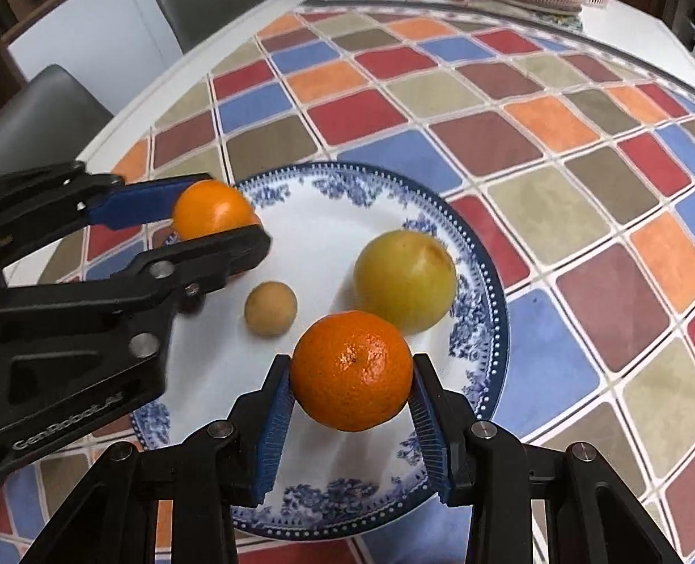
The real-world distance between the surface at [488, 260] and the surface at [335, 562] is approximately 17.0 cm.
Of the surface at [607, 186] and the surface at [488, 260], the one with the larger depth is the surface at [607, 186].
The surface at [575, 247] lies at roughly 18.3 cm from the camera.
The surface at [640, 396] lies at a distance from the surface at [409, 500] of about 13.9 cm.
